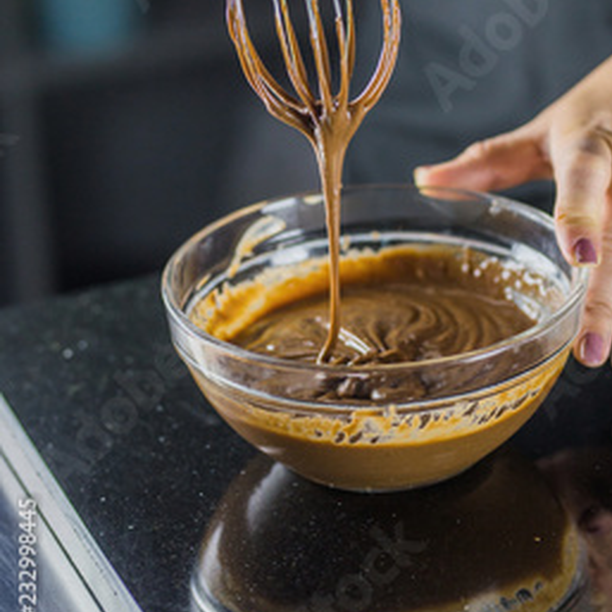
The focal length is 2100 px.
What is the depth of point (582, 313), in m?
0.899
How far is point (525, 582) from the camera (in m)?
0.827
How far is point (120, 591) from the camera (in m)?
0.834
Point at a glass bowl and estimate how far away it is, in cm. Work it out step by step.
Pixel: (386, 396)
Endpoints: (172, 339), (572, 339)
Size in the image = 572 − 172 = 400 px
Physical size ≈ 16.3 cm
Distance from the camera = focal length × physical size ÷ size in the image = 2100 × 16.3 ÷ 400 = 85.6 cm
